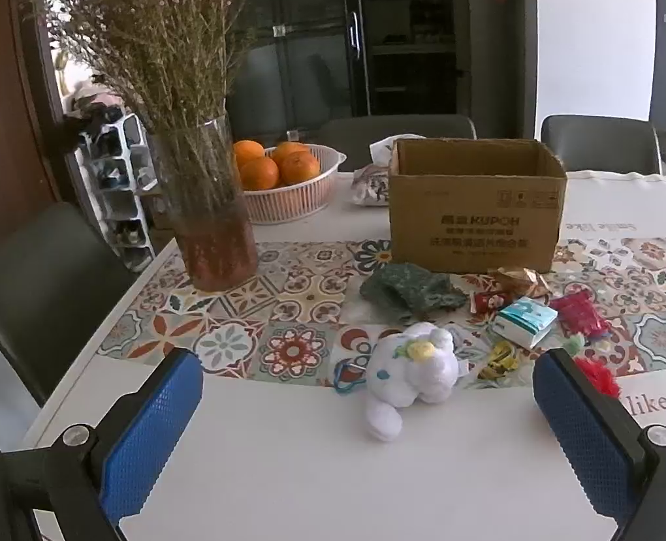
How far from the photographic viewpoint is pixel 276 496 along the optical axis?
0.324m

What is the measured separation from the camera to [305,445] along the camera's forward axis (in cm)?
36.8

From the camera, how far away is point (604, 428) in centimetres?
6.9

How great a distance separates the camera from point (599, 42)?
1200 millimetres

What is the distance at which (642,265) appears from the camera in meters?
0.494

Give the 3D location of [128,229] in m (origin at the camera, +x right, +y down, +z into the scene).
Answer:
(-1.116, -0.202, 1.982)

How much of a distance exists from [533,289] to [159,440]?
19.40 inches

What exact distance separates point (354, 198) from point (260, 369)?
387mm

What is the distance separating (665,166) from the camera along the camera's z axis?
97.57 inches

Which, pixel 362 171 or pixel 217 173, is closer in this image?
pixel 217 173

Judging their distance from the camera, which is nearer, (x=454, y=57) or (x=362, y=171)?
(x=362, y=171)

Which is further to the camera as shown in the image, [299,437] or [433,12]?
[433,12]

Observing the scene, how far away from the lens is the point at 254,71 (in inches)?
66.63

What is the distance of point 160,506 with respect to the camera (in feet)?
1.040

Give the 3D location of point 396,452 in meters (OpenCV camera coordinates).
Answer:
(0.056, 0.172, 0.347)

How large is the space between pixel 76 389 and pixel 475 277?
577 mm

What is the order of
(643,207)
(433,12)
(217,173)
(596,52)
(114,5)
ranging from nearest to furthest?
1. (114,5)
2. (217,173)
3. (643,207)
4. (596,52)
5. (433,12)

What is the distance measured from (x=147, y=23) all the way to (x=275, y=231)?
17.01 inches

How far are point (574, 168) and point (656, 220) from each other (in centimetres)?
28.6

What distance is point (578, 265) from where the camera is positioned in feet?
1.723

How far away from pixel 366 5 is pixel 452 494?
1739 mm

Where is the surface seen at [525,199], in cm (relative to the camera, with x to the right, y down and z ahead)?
(24.1, -8.7, 45.6)

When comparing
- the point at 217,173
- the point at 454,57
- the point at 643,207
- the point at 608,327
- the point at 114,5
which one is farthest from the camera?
the point at 454,57
